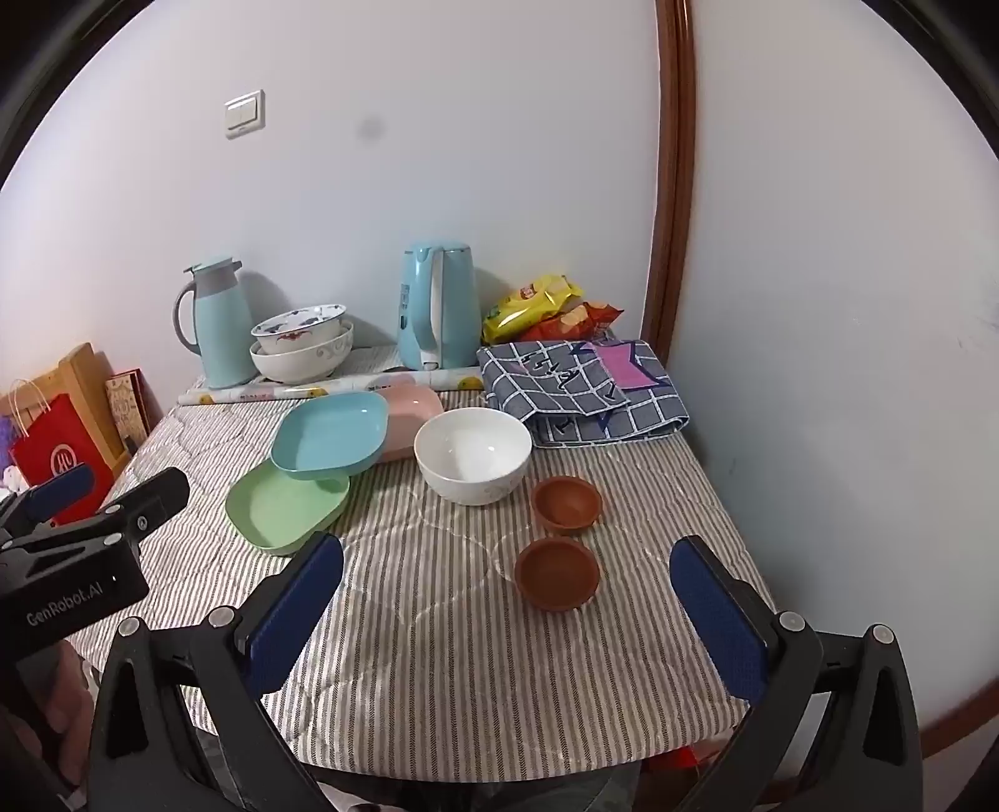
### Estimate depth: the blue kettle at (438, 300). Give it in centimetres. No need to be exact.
54 centimetres

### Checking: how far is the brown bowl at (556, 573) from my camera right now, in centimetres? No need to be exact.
32 centimetres

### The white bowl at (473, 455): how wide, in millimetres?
117 millimetres

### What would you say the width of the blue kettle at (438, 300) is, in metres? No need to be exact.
0.13 metres

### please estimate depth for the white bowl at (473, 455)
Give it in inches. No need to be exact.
17 inches

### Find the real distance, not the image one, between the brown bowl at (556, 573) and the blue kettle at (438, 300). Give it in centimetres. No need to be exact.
41 centimetres

